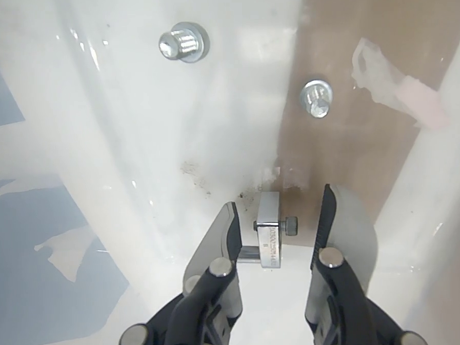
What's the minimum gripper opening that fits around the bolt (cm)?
1.8 centimeters.
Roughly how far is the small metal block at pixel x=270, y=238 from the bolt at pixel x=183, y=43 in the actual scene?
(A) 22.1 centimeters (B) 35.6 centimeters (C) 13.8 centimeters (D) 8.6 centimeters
(D) 8.6 centimeters
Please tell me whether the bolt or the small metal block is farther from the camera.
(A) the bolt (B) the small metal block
(B) the small metal block
